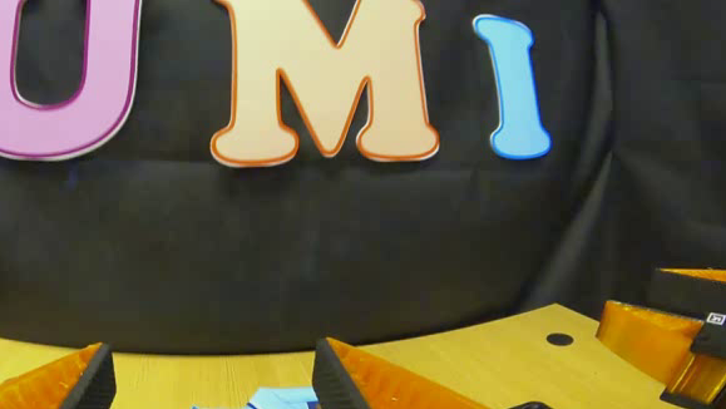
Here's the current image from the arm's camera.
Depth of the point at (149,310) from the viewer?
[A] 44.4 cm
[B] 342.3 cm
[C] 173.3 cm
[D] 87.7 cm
A
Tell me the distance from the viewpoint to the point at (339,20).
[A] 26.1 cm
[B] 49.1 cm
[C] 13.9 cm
B
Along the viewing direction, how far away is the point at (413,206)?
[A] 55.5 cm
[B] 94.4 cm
A
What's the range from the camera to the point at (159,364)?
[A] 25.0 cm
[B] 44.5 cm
B
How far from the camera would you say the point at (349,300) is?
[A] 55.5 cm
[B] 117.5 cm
A
